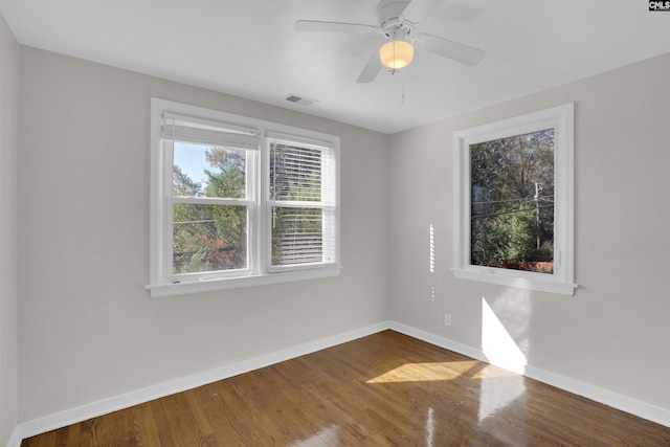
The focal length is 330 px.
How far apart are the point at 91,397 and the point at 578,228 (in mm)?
3886

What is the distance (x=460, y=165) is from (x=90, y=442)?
3.77 m

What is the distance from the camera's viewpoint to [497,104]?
3211mm

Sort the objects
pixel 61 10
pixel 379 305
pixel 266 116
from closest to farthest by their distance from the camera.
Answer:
pixel 61 10
pixel 266 116
pixel 379 305

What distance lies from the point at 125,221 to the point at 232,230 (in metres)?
0.85

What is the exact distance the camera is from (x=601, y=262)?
2.56 meters

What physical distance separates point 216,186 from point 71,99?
1133mm

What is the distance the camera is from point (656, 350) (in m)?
2.30

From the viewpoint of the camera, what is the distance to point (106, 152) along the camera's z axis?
2.44 metres

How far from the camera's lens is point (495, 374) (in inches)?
119

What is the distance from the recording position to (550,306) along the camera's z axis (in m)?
2.84

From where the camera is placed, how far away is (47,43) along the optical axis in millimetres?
2143

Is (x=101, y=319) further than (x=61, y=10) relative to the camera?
Yes

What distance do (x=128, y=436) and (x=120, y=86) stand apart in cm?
243

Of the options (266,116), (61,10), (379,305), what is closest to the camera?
(61,10)

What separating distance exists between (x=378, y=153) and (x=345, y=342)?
232 centimetres

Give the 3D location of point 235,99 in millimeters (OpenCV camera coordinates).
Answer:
(-908, -1122, 3031)

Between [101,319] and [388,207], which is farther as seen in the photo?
[388,207]

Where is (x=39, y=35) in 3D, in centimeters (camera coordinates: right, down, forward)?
(-182, -116, 205)

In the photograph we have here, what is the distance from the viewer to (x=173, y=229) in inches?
107

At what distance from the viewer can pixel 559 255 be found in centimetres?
281

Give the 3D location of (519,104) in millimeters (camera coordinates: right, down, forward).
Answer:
(1689, -1091, 3051)
